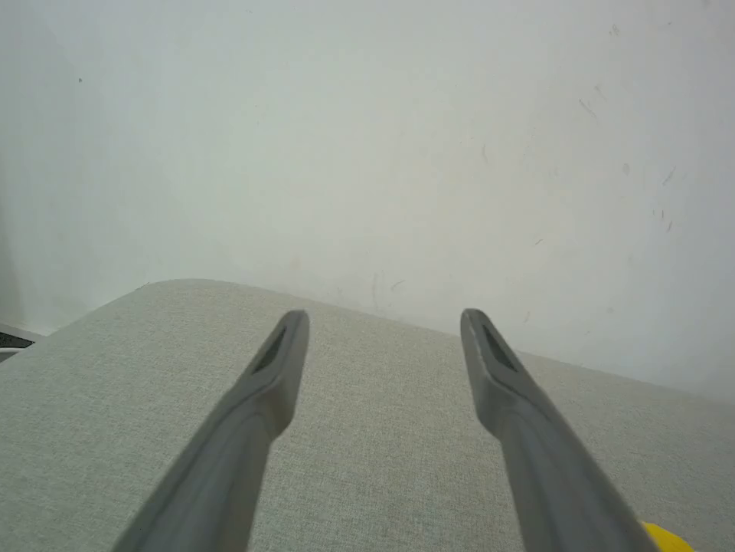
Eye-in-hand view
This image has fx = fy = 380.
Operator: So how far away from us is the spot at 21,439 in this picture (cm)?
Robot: 27
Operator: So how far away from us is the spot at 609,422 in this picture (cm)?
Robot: 35
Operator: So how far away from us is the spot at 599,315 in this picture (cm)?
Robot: 59
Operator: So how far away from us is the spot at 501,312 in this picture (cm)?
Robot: 62
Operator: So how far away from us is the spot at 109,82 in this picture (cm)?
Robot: 59
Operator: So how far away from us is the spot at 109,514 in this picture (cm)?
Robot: 23
